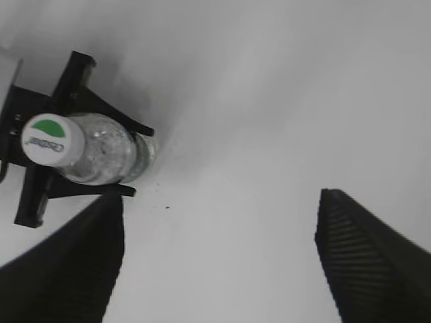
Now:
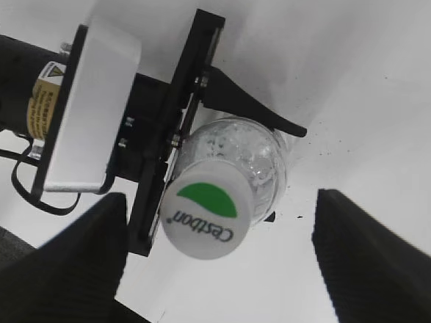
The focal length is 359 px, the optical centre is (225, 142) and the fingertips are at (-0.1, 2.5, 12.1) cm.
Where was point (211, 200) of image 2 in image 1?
[51, 129]
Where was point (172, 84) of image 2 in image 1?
[52, 97]
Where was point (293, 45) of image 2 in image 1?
[154, 82]
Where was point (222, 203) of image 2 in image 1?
[57, 130]
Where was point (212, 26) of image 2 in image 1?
[83, 62]
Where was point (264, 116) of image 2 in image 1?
[125, 121]
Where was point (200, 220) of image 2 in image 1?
[44, 141]
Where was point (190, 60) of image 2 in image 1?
[66, 82]
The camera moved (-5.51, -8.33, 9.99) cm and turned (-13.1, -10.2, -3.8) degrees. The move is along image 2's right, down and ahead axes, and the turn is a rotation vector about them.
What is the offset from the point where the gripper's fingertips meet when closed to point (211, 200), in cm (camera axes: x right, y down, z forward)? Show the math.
Match in image 1: (51, 129)
Lens distortion: small
Corrected for the turn = (51, 129) rotated by (13.1, 10.2, 3.8) degrees = (124, 39)
Parallax in y = 39 - 200 = -161 px
Pixels from centre = 39 - 142 = -103 px
Depth = (focal length * move down - pixels from centre * move ahead) / parallax = (359 * (-8.33) - (-103) * 9.99) / (-161) = (-2990.47 - (-1028.97)) / (-161) = -1961.5 / (-161) = 12.2 cm
Right of the camera = (x - centre x) * depth / focal length = (211 - 225) * 12.2 / 359 = -0.5 cm
Down from the camera = (y - centre y) * depth / focal length = (200 - 142) * 12.2 / 359 = 2.0 cm
From the fingertips = (right, down, depth) - fingertips = (-0.5, 2.0, 12.2) - (-0.1, 2.5, 12.1) = (-0.4, -0.5, 0.1) cm
If I closed now, would that point be between the fingertips? yes
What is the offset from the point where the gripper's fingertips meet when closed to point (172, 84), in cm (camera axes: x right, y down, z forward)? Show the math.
Match in image 1: (52, 97)
Lens distortion: small
Corrected for the turn = (52, 97) rotated by (13.1, 10.2, 3.8) degrees = (124, 6)
Parallax in y = 6 - 84 = -78 px
Pixels from centre = 6 - 142 = -136 px
Depth = (focal length * move down - pixels from centre * move ahead) / parallax = (359 * (-8.33) - (-136) * 9.99) / (-78) = (-2990.47 - (-1358.64)) / (-78) = -1631.83 / (-78) = 20.9 cm
Right of the camera = (x - centre x) * depth / focal length = (172 - 225) * 20.9 / 359 = -3.1 cm
Down from the camera = (y - centre y) * depth / focal length = (84 - 142) * 20.9 / 359 = -3.4 cm
From the fingertips = (right, down, depth) - fingertips = (-3.1, -3.4, 20.9) - (-0.1, 2.5, 12.1) = (-3.0, -5.9, 8.8) cm
If I closed now, would that point be between the fingertips? no
